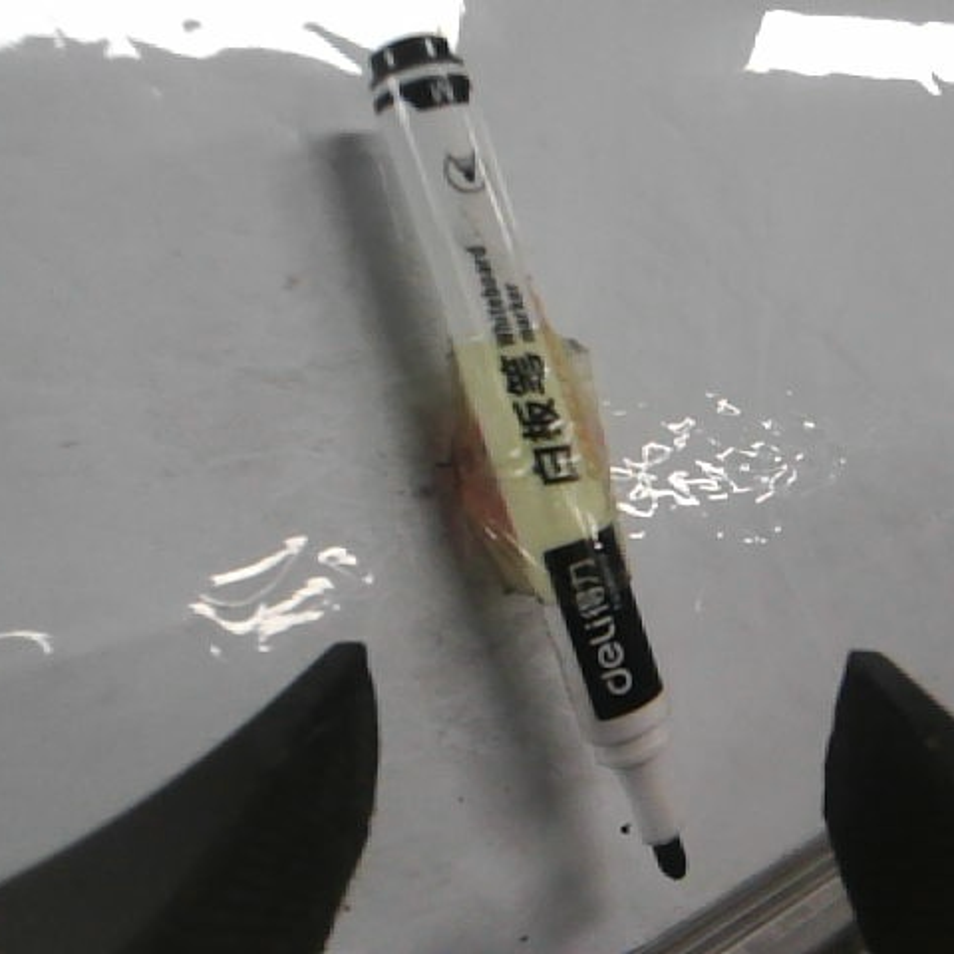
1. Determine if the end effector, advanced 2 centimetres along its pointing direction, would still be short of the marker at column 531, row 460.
yes
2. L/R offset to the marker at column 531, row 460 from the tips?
About 1.1 centimetres to the left, I think.
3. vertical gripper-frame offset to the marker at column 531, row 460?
1.8 centimetres up in the wrist view.
